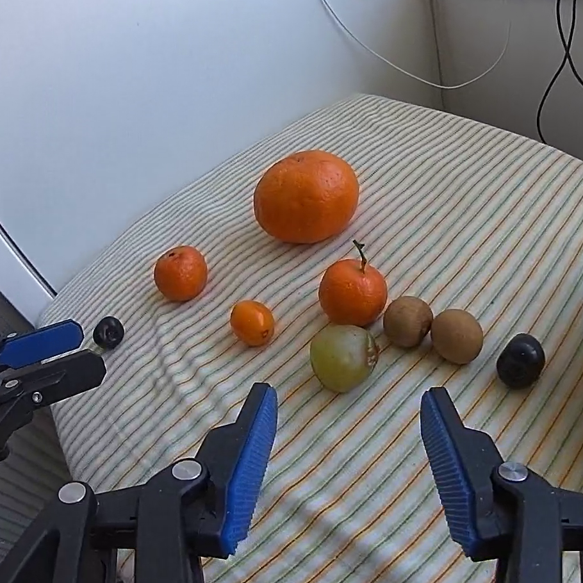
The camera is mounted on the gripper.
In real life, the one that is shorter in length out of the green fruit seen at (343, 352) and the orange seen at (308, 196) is the green fruit.
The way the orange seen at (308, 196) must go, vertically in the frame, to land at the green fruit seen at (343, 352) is down.
